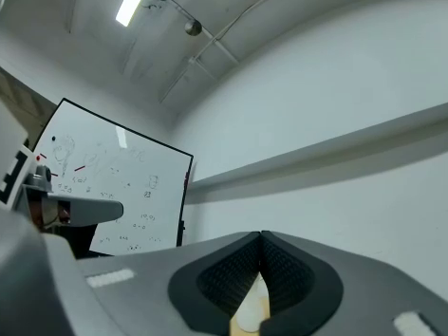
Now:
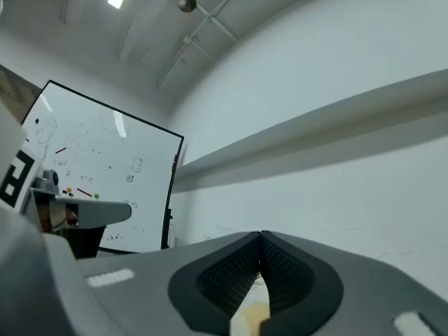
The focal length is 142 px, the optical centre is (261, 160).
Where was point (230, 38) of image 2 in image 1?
[232, 60]
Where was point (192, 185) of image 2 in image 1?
[200, 198]
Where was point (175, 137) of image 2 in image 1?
[185, 155]
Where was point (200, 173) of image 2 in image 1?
[208, 187]
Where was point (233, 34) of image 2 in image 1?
[234, 57]
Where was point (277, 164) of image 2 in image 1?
[278, 183]
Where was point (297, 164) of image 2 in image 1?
[294, 184]
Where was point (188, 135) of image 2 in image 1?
[196, 153]
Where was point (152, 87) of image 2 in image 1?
[155, 102]
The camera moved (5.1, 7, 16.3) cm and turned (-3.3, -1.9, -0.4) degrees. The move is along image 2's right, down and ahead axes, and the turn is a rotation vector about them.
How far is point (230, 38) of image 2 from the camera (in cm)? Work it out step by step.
Match in image 1: (232, 60)
Lens distortion: too large to triangulate
Estimated depth ~ 138.2 cm
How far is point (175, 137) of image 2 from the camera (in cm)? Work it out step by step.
Match in image 1: (185, 155)
Lens distortion: too large to triangulate
Estimated depth ~ 98.9 cm
